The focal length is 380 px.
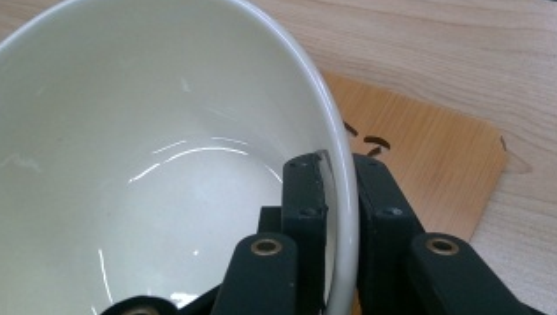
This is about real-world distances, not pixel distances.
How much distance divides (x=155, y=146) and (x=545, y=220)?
0.517ft

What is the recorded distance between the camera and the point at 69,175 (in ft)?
0.579

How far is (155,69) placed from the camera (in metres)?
0.163

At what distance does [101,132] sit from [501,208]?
166 millimetres

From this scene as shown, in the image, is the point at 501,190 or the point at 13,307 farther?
the point at 13,307

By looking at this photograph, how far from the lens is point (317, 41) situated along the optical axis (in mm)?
186

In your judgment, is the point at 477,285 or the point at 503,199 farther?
the point at 503,199

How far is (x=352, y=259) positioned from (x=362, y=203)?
12 millimetres

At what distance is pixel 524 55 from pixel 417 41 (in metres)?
0.043

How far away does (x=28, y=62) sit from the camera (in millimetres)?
150

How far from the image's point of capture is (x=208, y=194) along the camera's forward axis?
171 millimetres

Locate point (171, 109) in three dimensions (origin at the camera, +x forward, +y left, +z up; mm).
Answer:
(173, 47, 21)

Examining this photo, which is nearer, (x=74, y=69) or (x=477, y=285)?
(x=477, y=285)

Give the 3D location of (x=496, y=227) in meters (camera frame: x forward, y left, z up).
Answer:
(0.122, -0.072, -0.023)

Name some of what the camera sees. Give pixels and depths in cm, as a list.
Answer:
- coaster (429, 173): 13.4 cm
- bowl (130, 182): 18.0 cm

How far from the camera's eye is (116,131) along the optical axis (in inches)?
6.96

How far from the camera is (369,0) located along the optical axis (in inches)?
7.40

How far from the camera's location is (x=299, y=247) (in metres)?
0.074
